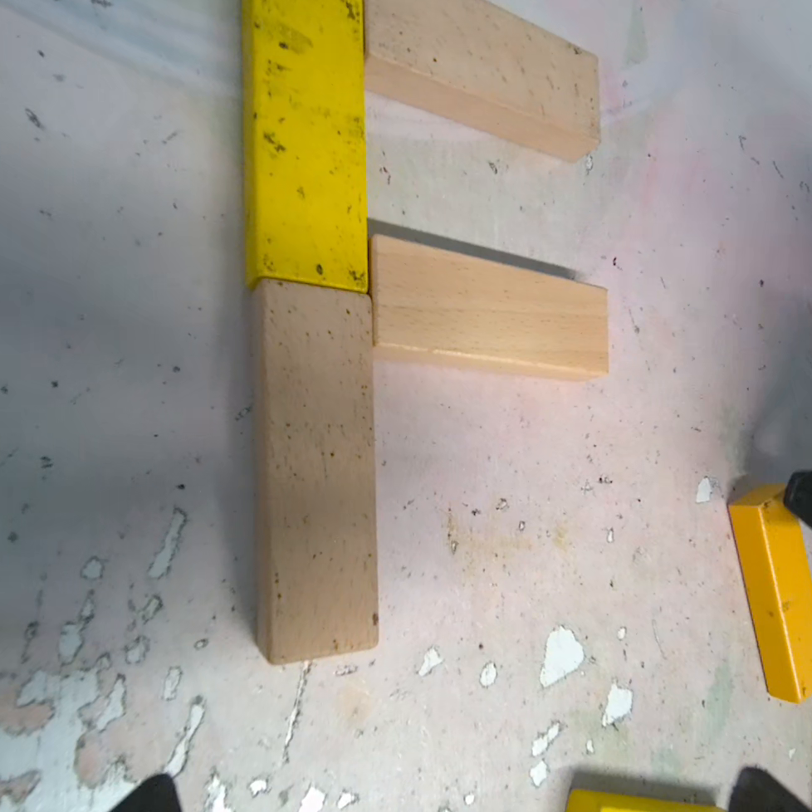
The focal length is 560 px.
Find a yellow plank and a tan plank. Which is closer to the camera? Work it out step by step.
Yellow plank: at (768, 535), depth ≈ 23.8 cm
Tan plank: at (458, 58), depth ≈ 16.6 cm
Comparison: 16.6 < 23.8
Closer: tan plank
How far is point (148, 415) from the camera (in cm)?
13.3
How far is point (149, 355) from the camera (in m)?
0.134
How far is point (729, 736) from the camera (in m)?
0.246
